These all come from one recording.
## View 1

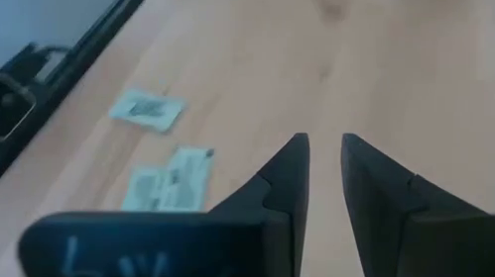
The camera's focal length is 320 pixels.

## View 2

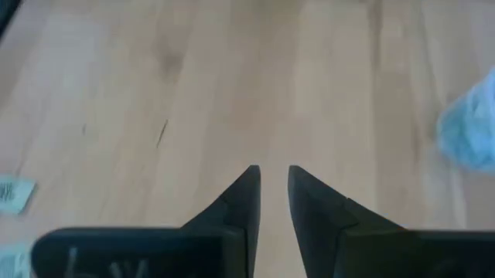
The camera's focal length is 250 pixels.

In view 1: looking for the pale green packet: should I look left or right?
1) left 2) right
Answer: 1
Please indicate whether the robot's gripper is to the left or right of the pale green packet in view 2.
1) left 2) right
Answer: 2
